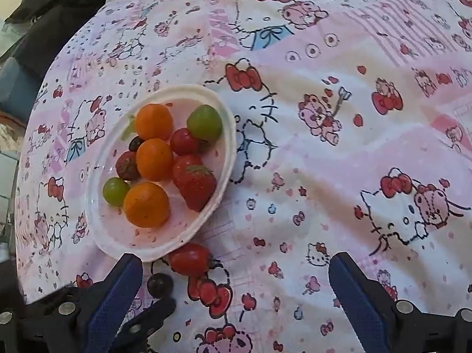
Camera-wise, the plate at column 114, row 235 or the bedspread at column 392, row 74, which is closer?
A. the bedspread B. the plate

A. the bedspread

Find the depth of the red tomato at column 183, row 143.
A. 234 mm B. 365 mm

A. 234 mm

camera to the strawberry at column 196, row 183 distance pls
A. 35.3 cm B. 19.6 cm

B. 19.6 cm

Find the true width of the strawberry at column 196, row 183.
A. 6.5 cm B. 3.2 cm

B. 3.2 cm

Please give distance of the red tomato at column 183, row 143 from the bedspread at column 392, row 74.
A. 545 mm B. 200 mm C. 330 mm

B. 200 mm

